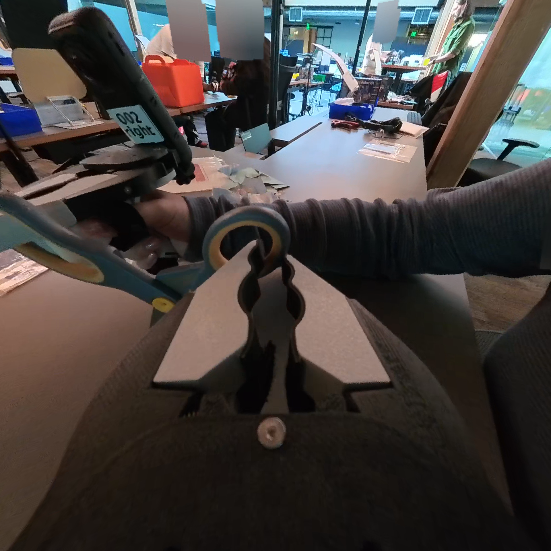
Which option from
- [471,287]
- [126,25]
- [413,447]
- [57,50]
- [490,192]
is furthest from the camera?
[126,25]

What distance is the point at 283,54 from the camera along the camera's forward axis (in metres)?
4.926

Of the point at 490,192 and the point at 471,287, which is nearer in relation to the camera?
the point at 490,192

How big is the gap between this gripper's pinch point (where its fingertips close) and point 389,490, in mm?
124

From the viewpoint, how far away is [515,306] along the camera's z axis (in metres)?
1.446

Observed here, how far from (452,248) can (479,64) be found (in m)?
1.575

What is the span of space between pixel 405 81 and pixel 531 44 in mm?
3914

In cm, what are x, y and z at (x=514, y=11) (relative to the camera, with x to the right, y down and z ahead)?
(102.1, -113.0, 98.8)

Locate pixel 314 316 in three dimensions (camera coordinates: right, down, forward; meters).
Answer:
(0.014, 0.015, 0.086)

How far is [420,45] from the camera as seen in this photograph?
15.653ft

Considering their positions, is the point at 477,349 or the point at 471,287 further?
the point at 471,287

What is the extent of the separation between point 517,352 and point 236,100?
8.916 ft

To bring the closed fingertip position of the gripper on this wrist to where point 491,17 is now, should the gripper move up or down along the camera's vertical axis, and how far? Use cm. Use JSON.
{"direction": "up", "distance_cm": 426.1}

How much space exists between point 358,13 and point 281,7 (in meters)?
5.665

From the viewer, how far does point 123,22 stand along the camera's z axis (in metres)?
4.832

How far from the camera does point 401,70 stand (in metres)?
3.650

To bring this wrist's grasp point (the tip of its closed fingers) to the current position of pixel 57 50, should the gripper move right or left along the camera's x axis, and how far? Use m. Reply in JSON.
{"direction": "left", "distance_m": 0.149}

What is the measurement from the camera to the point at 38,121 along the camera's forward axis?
1246 millimetres

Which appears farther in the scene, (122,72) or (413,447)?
(122,72)

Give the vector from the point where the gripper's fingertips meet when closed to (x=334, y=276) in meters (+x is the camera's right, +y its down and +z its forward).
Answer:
(0.082, 0.016, 0.172)

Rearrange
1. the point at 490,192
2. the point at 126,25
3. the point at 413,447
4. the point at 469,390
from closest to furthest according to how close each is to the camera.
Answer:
the point at 413,447
the point at 469,390
the point at 490,192
the point at 126,25

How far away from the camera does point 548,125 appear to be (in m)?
3.897

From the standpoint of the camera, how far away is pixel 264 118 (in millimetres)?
2286

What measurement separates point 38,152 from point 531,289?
3.204 meters

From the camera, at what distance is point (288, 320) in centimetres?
26.5

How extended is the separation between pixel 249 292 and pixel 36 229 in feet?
0.409

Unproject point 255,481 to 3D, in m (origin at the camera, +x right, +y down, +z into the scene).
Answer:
(-0.004, 0.039, 0.043)
